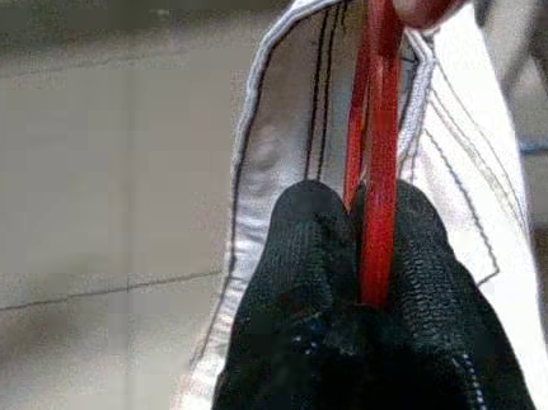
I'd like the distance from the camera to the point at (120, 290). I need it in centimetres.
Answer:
90.0 centimetres.
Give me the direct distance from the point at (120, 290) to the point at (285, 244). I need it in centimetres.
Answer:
~88.1 centimetres
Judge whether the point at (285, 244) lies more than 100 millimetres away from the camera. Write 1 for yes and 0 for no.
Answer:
0
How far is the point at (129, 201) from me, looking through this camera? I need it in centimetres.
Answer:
About 96.3 centimetres from the camera.
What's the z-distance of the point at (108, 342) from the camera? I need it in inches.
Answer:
The camera is 34.2 inches from the point at (108, 342).
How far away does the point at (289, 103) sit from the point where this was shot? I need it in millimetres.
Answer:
The point at (289, 103) sits about 142 millimetres away.
